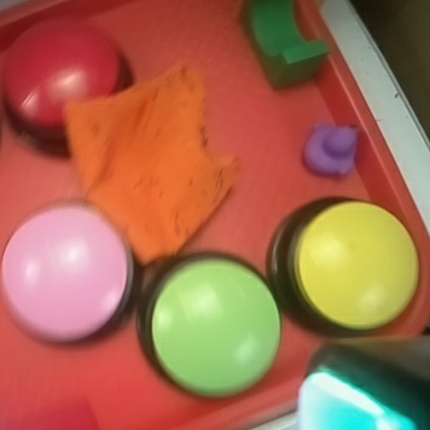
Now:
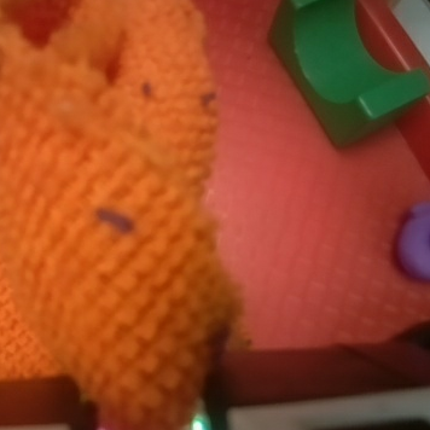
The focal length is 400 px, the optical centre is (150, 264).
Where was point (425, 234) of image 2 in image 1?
[320, 143]
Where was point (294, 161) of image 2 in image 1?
[245, 94]
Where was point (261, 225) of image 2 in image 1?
[220, 131]
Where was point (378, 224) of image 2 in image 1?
[295, 139]
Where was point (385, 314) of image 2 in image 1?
[293, 194]
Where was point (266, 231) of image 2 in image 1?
[223, 135]
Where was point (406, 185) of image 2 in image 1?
[316, 117]
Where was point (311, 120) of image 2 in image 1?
[260, 70]
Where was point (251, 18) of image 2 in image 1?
[230, 4]
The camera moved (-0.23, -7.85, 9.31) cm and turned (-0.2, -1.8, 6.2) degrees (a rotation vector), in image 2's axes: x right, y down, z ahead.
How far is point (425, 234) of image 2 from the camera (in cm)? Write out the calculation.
Same point in image 1: (320, 143)
Lens distortion: too large to triangulate
Estimated depth ≈ 15.2 cm
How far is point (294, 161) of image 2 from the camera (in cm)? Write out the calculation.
Same point in image 1: (245, 94)
Lens distortion: small
Without the rotation = (245, 94) rotated by (0.2, 1.8, -6.2) degrees = (239, 81)
Disparity in y = 81 - 161 = -80 px
Pixels from centre = 81 - 264 = -183 px
Depth = (focal length · move down - pixels from centre · move ahead) / disparity = (400 · (-7.85) - (-183) · 9.31) / (-80) = (-3140 - (-1703.73)) / (-80) = -1436.27 / (-80) = 18.0 cm
